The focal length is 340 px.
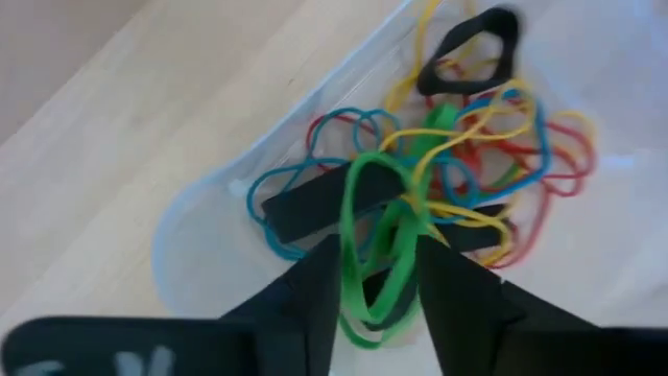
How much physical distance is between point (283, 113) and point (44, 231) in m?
0.118

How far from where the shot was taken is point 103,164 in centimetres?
15.0

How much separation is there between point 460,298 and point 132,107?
154 millimetres

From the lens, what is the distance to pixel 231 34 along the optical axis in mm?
155

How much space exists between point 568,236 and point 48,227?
0.264 meters

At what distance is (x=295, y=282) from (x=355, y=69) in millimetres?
124

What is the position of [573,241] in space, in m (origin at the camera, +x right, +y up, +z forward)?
(0.136, -0.029, 0.193)

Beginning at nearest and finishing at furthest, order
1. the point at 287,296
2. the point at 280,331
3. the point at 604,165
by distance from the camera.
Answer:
the point at 280,331
the point at 287,296
the point at 604,165

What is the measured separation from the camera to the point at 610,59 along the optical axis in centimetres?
19.0

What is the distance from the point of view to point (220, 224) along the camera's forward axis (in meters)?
0.160

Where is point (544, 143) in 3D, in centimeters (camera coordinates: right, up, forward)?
(10.0, 2.3, 16.1)

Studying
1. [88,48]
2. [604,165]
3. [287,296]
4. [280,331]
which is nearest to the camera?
[280,331]

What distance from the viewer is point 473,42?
17.2 cm

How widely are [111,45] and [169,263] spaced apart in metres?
0.101

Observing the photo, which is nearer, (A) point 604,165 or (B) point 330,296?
(B) point 330,296

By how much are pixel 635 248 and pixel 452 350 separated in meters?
0.195

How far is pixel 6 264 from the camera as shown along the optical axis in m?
0.146

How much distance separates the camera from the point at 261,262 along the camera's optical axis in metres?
0.164

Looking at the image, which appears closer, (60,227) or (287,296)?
(287,296)

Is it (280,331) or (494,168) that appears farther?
(494,168)

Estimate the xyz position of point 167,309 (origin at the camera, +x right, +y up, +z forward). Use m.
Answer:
(-0.080, -0.055, 0.158)

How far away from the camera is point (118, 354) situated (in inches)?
1.43

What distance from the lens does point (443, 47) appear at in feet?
0.478
